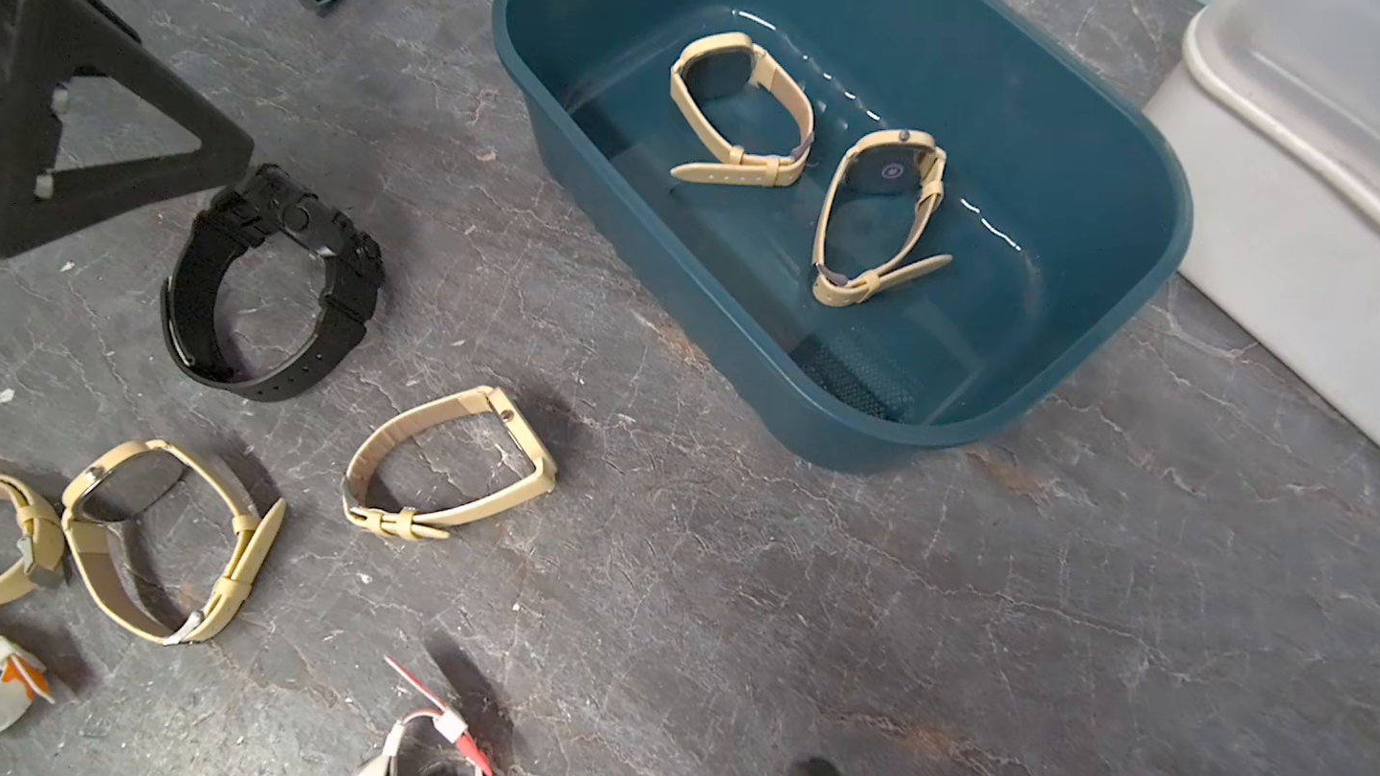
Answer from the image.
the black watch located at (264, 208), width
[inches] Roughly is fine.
3
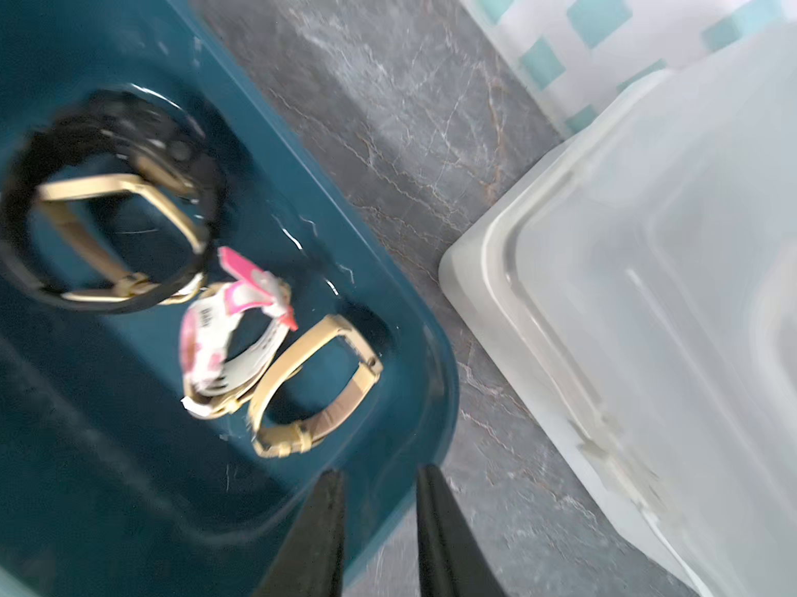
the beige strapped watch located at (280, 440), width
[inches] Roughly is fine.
3
